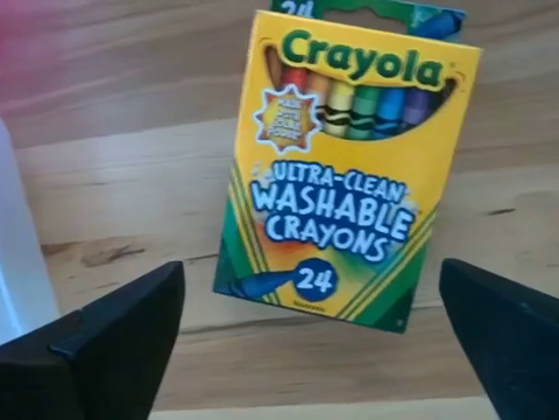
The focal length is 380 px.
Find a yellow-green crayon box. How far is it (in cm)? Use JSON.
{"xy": [356, 93], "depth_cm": 11.8}
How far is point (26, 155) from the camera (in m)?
0.166
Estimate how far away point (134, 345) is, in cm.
7.7
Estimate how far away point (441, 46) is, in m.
0.114
